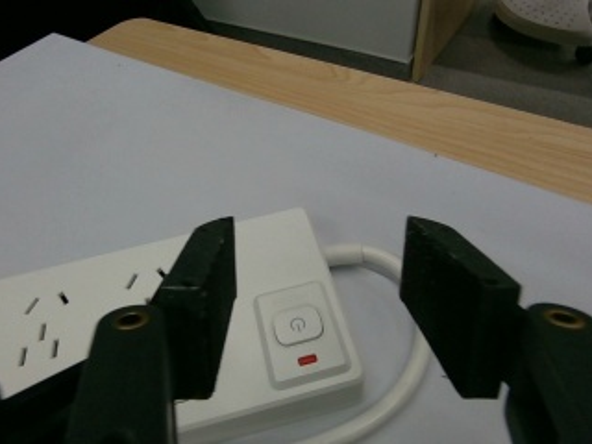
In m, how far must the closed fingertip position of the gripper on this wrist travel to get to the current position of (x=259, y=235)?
0.074

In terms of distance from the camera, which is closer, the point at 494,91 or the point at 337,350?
the point at 337,350

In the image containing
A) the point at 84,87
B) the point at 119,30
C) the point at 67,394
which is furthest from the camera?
the point at 119,30

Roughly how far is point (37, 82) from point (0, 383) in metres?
0.290

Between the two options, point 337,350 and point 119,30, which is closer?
point 337,350

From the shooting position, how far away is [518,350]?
0.069 meters

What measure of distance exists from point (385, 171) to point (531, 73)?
138.6cm

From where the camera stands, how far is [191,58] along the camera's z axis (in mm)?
386

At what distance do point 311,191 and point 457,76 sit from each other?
1323mm

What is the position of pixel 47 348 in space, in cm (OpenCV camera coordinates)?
(-9.9, 5.0, 15.6)

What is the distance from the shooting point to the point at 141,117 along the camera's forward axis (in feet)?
0.970

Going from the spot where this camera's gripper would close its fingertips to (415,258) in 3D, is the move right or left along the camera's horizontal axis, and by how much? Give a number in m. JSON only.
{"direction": "right", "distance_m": 0.022}

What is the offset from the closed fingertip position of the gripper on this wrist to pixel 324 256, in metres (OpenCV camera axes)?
(0.008, 0.010, 0.078)

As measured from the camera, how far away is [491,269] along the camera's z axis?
75 mm

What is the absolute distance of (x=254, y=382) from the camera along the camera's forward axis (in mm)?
142

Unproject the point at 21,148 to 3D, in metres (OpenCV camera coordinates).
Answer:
(-0.199, -0.053, 0.283)

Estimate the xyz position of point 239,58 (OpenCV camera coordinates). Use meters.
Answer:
(-0.054, -0.156, 0.380)

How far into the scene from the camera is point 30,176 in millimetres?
262

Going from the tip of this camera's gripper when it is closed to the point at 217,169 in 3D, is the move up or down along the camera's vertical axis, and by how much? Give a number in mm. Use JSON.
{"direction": "up", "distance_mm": 40}

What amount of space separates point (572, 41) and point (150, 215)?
1591 millimetres

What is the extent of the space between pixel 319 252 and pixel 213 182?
0.098 m

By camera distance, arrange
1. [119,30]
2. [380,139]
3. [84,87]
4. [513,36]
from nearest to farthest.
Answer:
1. [380,139]
2. [84,87]
3. [119,30]
4. [513,36]

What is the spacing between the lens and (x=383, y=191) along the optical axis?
22.9cm

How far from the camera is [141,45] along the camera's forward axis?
41.1 cm

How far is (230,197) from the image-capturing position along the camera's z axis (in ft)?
0.773

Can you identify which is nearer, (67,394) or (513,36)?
(67,394)

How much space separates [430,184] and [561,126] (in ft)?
0.426
